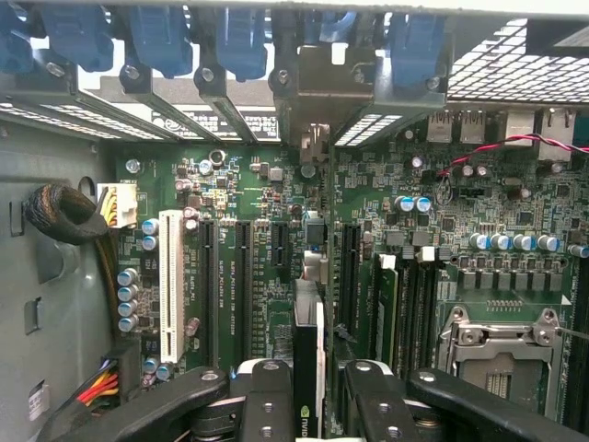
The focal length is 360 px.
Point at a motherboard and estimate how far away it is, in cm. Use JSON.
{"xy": [444, 264], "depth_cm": 20.1}
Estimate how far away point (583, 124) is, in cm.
20.0
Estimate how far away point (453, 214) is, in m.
0.211
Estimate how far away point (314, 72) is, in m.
0.097
